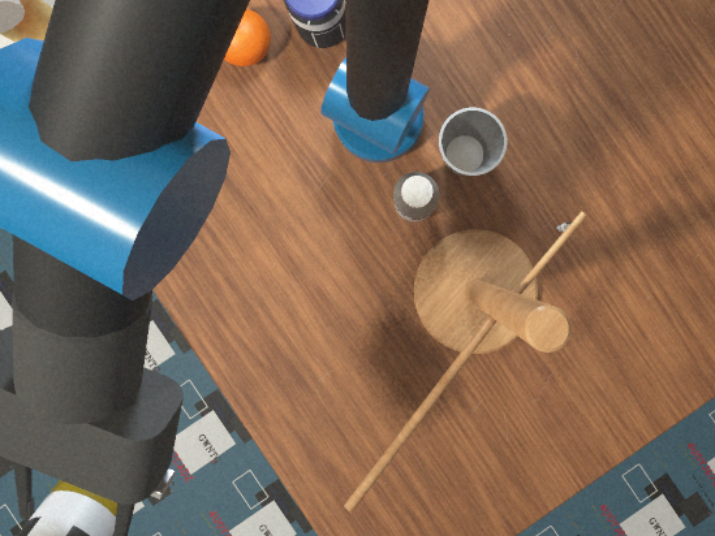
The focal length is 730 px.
the point at <3, 25> depth - 0.716 meters
front-most of the jar at <315, 4>, the point at <423, 489> - the jar at <315, 4>
the point at <460, 357> depth from viewpoint - 0.577 meters
measured depth of the cup at <472, 142> - 0.819 meters
the point at <149, 269> observed depth - 0.309 meters
proximity winner the point at <334, 117> vs the point at <48, 178> - the point at <48, 178>
depth of the point at <395, 384> - 0.834 meters
